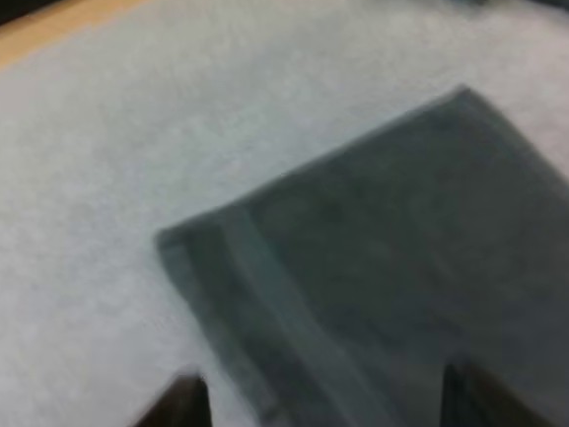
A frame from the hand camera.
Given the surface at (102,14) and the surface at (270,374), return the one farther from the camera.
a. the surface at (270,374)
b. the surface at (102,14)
b
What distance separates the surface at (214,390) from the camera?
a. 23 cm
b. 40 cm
b
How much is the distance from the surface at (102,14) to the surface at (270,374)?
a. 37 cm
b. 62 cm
a
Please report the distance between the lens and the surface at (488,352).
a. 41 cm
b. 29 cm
a
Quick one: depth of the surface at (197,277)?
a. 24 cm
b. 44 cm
b
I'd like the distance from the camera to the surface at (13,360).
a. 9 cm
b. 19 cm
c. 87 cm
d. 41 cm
d
